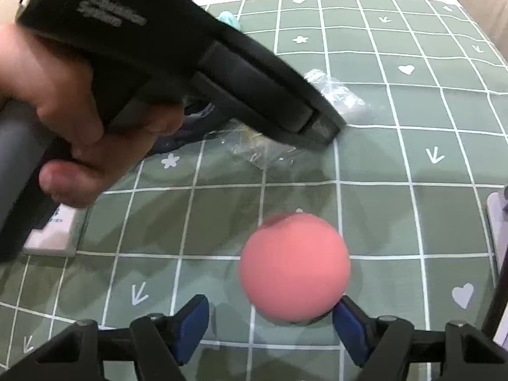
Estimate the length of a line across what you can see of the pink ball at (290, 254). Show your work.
True size ≈ 4.6 cm
Edges: (279, 216), (310, 320)
Apparent size = √((310 − 279)² + (320 − 216)²) = 109 px
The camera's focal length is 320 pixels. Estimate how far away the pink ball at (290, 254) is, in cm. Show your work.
Depth = focal length × true size ÷ apparent size = 320 × 4.6 ÷ 109 = 13.5 cm
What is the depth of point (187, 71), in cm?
7.6
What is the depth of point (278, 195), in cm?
19.5
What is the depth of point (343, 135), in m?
0.210
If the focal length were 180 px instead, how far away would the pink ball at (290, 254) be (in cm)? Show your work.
Depth = focal length × true size ÷ apparent size = 180 × 4.6 ÷ 109 = 7.6 cm
